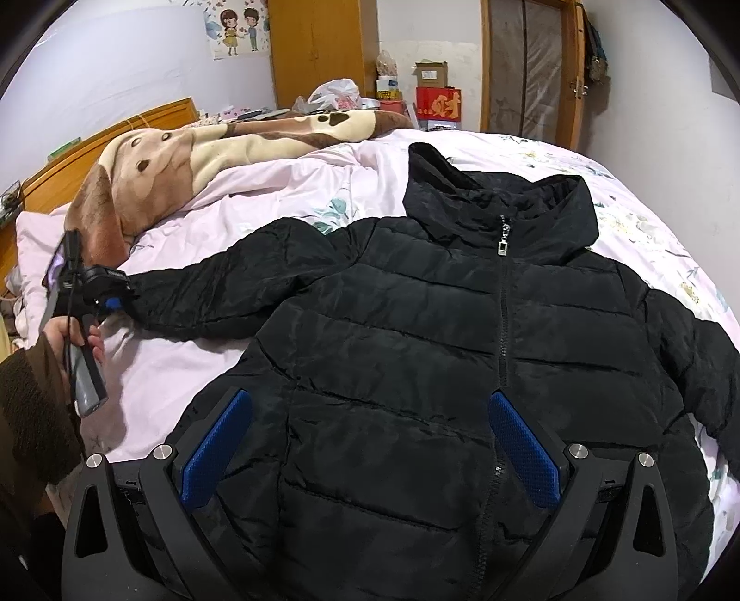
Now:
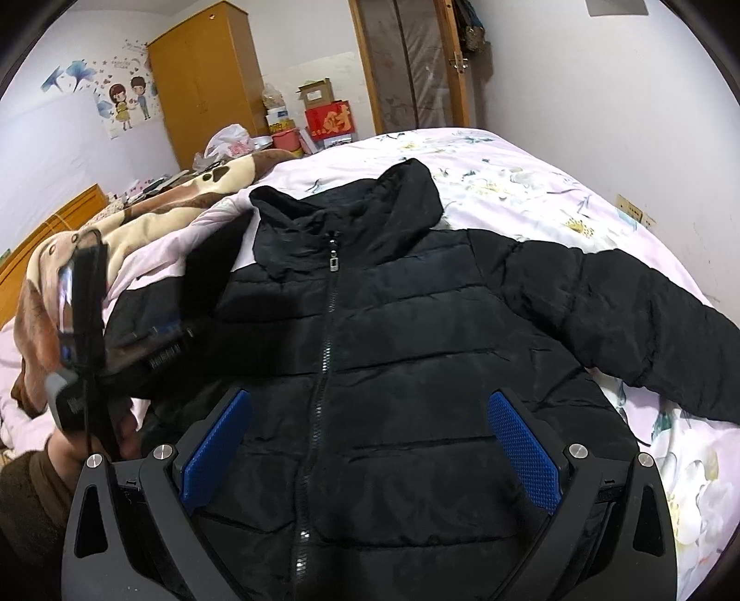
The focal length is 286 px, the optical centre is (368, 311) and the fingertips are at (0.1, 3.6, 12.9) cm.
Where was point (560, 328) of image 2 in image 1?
[682, 374]
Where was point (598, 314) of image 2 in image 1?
[705, 371]
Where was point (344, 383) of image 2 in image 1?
[528, 373]
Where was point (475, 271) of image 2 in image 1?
[624, 301]
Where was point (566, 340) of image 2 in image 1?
[683, 384]
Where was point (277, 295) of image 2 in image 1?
[444, 258]
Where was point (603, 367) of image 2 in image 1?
[698, 414]
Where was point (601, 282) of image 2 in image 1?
[707, 346]
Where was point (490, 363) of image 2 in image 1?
[637, 387]
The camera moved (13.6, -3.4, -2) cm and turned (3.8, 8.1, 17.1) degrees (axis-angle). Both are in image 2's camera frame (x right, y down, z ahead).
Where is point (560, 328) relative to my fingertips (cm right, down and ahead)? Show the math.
In image 1: (682, 374)
Lens distortion: too large to triangulate
Depth ≈ 21.0 cm
Right of the camera ≈ 16.9 cm
Down from the camera ≈ 1.5 cm
Offset = (right, down, depth) − fingertips = (16.9, 1.5, 21.0) − (0.1, 3.6, 12.9) = (16.8, -2.1, 8.1) cm
Between the fingers? no
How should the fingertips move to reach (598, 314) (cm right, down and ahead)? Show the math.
In image 1: (705, 371)
Lens distortion: too large to triangulate
Depth ≈ 19.0 cm
Right of the camera ≈ 20.2 cm
Down from the camera ≈ 0.2 cm
Offset = (right, down, depth) − fingertips = (20.2, 0.2, 19.0) − (0.1, 3.6, 12.9) = (20.1, -3.4, 6.1) cm
Between the fingers? no
